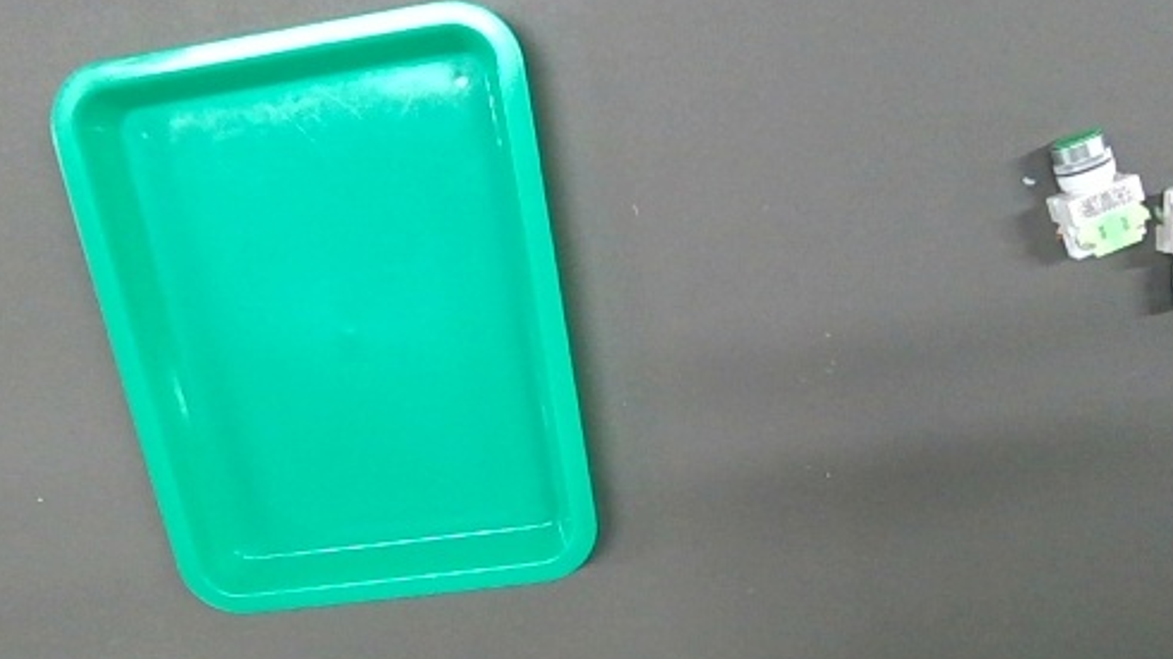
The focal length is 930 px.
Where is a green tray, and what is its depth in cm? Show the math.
Pixel: (311, 218)
Opposite edges: (277, 32), (371, 597)
Size in pixels = √((371 − 277)² + (597 − 32)²) = 573 px
True size ≈ 33.3 cm
Depth = focal length × true size / size in pixels = 930 × 33.3 / 573 = 54.0 cm
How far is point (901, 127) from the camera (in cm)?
50.2
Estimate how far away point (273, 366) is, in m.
0.56
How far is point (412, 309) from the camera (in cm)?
54.9
